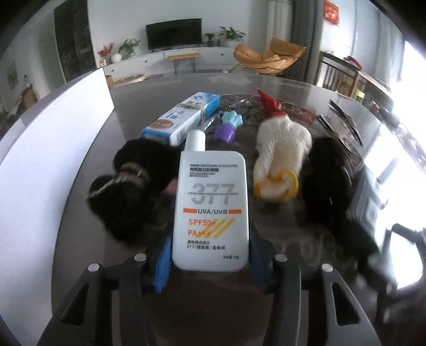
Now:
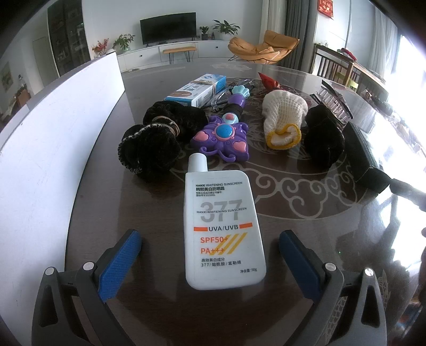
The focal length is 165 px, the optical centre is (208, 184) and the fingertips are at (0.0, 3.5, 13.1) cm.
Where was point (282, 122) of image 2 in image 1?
[277, 164]
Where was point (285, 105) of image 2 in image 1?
[283, 143]
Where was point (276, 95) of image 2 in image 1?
[272, 128]
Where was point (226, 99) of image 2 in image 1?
[216, 126]
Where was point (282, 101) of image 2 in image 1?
[279, 137]
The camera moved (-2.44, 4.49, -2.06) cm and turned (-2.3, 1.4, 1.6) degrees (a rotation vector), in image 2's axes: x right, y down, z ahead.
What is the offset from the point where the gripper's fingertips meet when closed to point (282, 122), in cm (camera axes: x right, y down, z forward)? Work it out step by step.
In image 1: (277, 164)
Lens distortion: too large to triangulate
Depth by eye ≈ 15.8 cm
Right of the camera ≈ 8.1 cm
Down from the camera ≈ -6.8 cm
Offset = (right, down, depth) - fingertips = (8.1, -6.8, 15.8) - (0.0, 3.5, 13.1) = (8.1, -10.3, 2.7) cm
Is that point where the fingertips would close? no
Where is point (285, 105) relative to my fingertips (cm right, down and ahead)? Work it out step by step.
In image 1: (283, 143)
Lens distortion: too large to triangulate
Depth by eye ≈ 16.1 cm
Right of the camera ≈ 9.1 cm
Down from the camera ≈ -9.3 cm
Offset = (right, down, depth) - fingertips = (9.1, -9.3, 16.1) - (0.0, 3.5, 13.1) = (9.1, -12.8, 3.0) cm
Is that point where the fingertips would close? no
